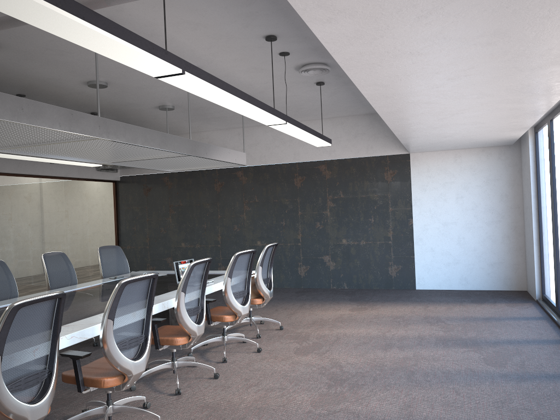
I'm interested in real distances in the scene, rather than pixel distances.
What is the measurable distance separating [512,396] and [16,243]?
8122 mm

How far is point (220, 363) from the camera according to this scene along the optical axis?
16.7 feet

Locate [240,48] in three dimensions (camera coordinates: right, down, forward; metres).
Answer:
(-0.42, -1.75, 5.27)

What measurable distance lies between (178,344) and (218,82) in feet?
7.76

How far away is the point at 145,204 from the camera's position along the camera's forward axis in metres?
11.0

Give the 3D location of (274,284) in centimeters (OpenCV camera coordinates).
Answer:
(-12, 154, 998)

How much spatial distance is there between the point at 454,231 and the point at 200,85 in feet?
22.1

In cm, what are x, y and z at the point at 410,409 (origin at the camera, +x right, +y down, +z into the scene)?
(101, 154, 374)

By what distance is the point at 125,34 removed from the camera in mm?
2476

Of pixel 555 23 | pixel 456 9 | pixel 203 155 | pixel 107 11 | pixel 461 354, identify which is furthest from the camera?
pixel 203 155

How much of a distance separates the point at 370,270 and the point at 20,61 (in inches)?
264

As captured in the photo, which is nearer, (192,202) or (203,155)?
(203,155)

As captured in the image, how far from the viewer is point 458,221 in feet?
28.8

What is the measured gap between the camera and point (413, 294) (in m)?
8.54

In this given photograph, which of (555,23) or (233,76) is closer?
(555,23)

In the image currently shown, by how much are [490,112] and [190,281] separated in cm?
366

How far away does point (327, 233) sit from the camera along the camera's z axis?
9590 mm

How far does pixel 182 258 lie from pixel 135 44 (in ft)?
27.8

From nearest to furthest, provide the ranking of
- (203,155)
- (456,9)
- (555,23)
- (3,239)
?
(456,9)
(555,23)
(203,155)
(3,239)

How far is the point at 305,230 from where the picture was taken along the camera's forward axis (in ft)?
32.0

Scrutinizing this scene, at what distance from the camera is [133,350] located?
3580 millimetres

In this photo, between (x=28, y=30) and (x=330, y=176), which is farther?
(x=330, y=176)

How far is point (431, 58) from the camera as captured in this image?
3219 mm
